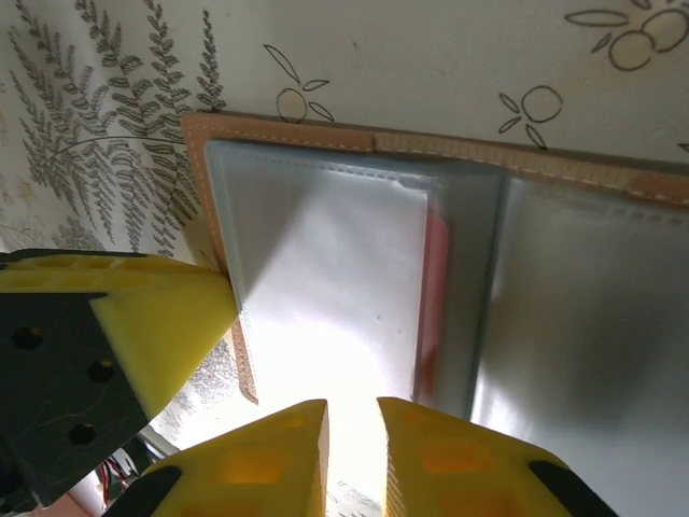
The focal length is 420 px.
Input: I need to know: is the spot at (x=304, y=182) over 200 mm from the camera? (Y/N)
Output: N
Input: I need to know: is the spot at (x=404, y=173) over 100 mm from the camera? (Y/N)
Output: N
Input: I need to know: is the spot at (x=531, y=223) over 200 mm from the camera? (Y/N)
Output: N
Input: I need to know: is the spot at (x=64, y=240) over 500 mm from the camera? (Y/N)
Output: N
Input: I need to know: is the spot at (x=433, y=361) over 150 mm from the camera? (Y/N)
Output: N
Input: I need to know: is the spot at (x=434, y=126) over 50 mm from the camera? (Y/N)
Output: Y
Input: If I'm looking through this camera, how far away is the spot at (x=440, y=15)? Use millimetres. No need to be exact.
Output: 68 mm
